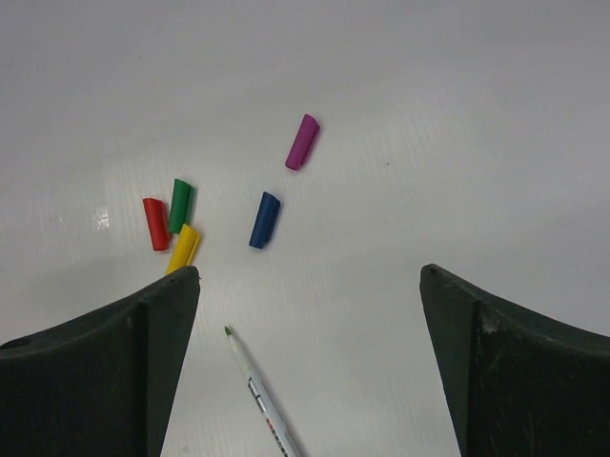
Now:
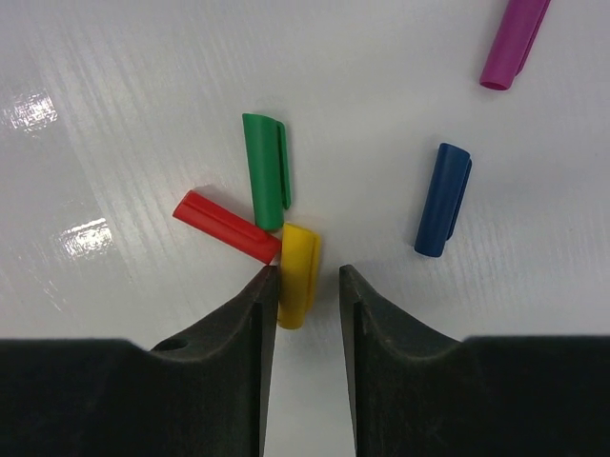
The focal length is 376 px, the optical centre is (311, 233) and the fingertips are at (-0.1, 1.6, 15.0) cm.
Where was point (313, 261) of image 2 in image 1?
[195, 247]
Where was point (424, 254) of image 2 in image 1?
[252, 246]
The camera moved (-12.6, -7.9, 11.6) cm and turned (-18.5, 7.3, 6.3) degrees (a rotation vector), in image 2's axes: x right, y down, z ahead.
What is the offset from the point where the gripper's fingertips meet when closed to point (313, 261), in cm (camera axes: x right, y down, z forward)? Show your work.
Match in image 1: (195, 247)
Lens distortion: small
Without the rotation = (195, 247) rotated by (18.5, -7.3, -6.3) degrees = (130, 137)
Shift in x = 130 - 313 = -183 px
Pixels from centre = 130 - 311 = -181 px
Depth = (focal length * move right - pixels from centre * move ahead) / shift = (376 * (-12.6) - (-181) * 11.6) / (-183) = (-4737.6 - (-2099.6)) / (-183) = -2638 / (-183) = 14.4 cm
Right of the camera = (x - centre x) * depth / focal length = (313 - 311) * 14.4 / 376 = 0.1 cm
Down from the camera = (y - centre y) * depth / focal length = (261 - 233) * 14.4 / 376 = 1.1 cm
From the fingertips = (right, down, depth) - fingertips = (0.1, 1.1, 14.4) - (-0.1, 1.6, 15.0) = (0.2, -0.5, -0.6) cm
Between the fingers? yes
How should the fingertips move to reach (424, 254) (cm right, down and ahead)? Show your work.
Match in image 1: (252, 246)
Lens distortion: small
Without the rotation = (252, 246) rotated by (18.5, -7.3, -6.3) degrees = (193, 130)
Shift in x = 193 - 424 = -231 px
Pixels from centre = 193 - 311 = -118 px
Depth = (focal length * move right - pixels from centre * move ahead) / shift = (376 * (-12.6) - (-118) * 11.6) / (-231) = (-4737.6 - (-1368.8)) / (-231) = -3368.8 / (-231) = 14.6 cm
Right of the camera = (x - centre x) * depth / focal length = (424 - 311) * 14.6 / 376 = 4.4 cm
Down from the camera = (y - centre y) * depth / focal length = (254 - 233) * 14.6 / 376 = 0.8 cm
From the fingertips = (right, down, depth) - fingertips = (4.4, 0.8, 14.6) - (-0.1, 1.6, 15.0) = (4.5, -0.8, -0.4) cm
Between the fingers? maybe
